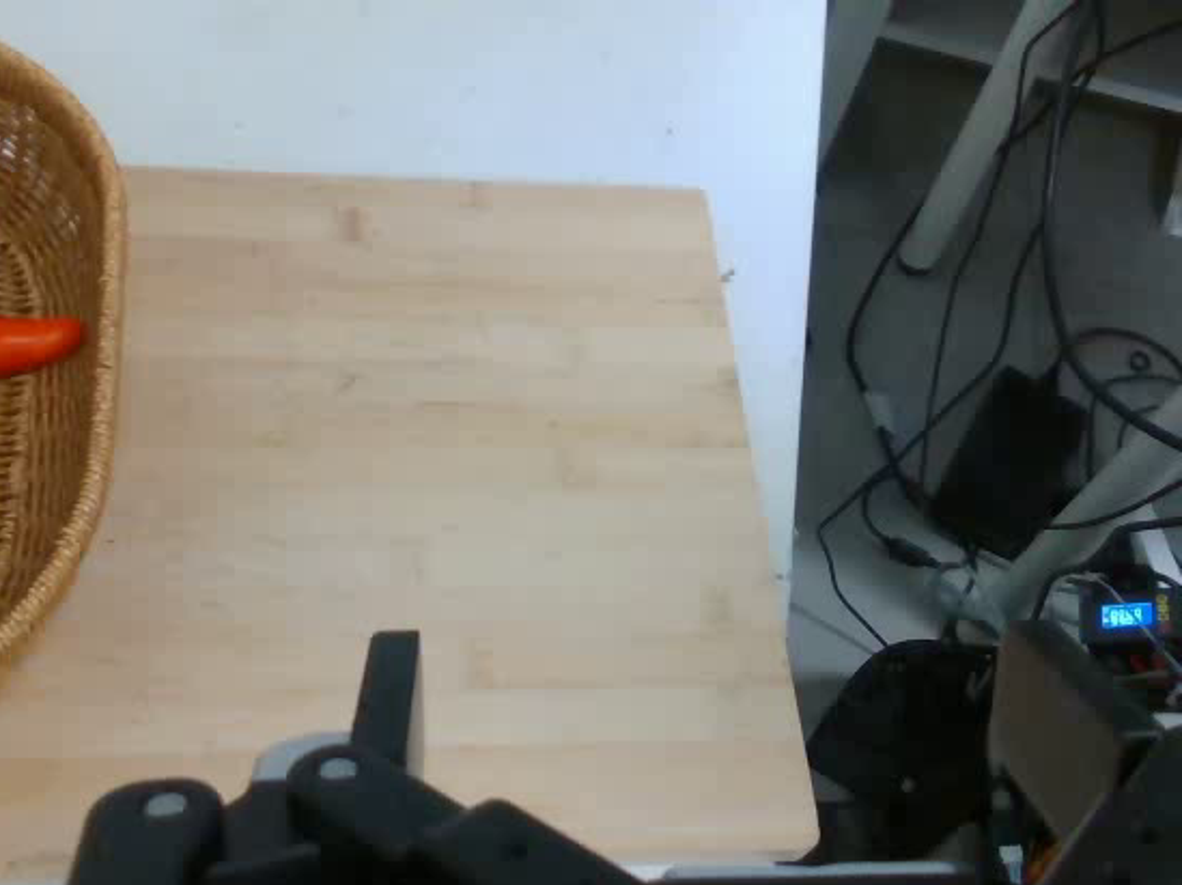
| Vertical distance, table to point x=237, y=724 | 0 cm. |
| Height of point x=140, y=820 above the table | 38 cm. |
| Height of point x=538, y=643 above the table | 0 cm. |
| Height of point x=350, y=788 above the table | 38 cm. |
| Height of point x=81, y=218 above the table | 4 cm. |
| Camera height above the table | 51 cm. |
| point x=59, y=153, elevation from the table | 5 cm. |
